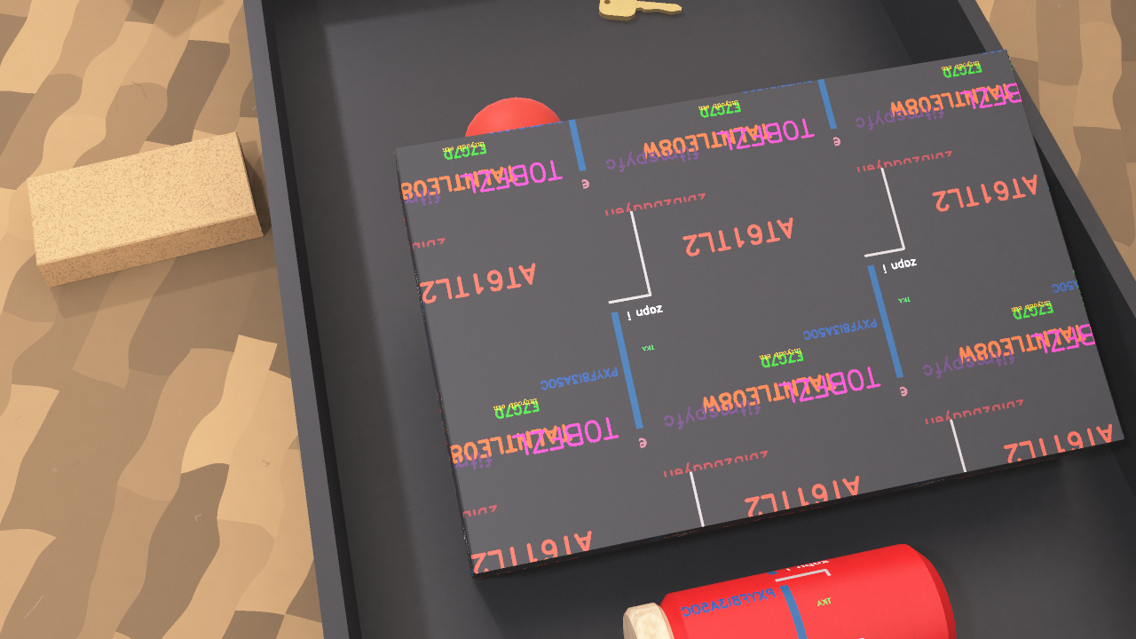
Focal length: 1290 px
Tell me how far into the scene the key near (632,6) sits, measured from the camera. Answer in centimetres. 81.4 cm
Determine the distance from the key near (632,6) to the box near (745,308). Answer in centimetres. 30.3 cm
Range to the surface at (445,148), in centimetres? 58.8 cm
Which one is more in the foreground, the surface at (800,479) or the surface at (51,210)? The surface at (800,479)
